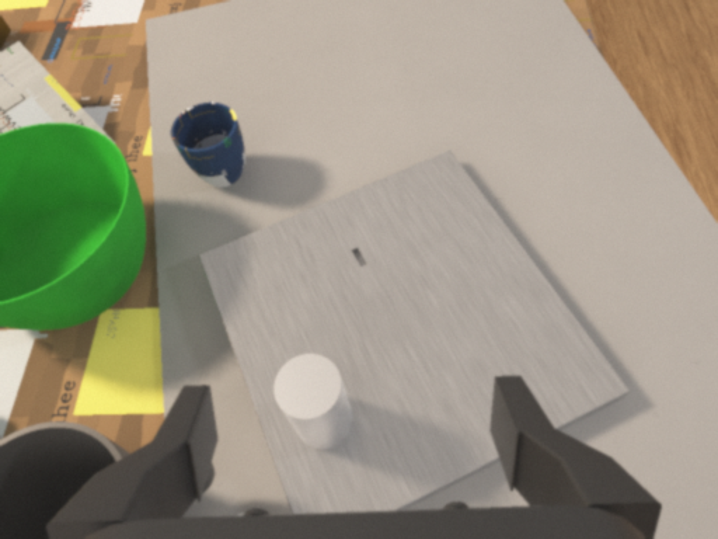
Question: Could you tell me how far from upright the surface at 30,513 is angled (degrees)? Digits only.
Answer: 6

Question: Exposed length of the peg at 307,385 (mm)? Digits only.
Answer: 56

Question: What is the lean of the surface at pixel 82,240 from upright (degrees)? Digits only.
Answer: 90

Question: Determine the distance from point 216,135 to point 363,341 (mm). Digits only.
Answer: 205

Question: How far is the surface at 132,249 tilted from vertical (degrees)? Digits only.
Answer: 14

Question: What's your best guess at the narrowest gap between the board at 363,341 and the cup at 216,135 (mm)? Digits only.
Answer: 53

